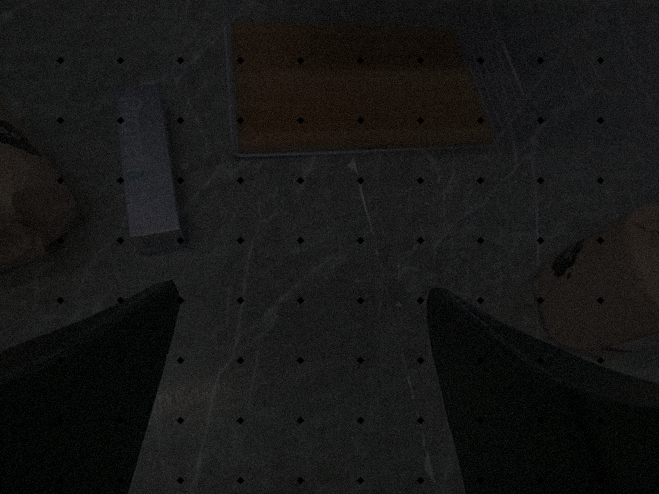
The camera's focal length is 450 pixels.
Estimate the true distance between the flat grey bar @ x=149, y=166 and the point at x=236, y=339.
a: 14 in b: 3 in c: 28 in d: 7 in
d
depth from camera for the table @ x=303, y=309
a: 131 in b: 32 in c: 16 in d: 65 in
c
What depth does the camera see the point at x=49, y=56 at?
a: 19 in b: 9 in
a
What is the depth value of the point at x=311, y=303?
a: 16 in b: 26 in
a
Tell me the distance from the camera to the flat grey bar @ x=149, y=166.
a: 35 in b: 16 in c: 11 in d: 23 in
b
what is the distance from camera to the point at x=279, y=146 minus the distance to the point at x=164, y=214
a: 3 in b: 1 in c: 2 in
a
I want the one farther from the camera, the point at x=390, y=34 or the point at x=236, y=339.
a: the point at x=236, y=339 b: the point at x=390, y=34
b
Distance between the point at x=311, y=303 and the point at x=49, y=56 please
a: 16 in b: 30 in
a
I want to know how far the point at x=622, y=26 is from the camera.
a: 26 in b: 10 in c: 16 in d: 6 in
a
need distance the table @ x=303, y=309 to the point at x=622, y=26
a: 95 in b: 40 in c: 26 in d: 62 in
c
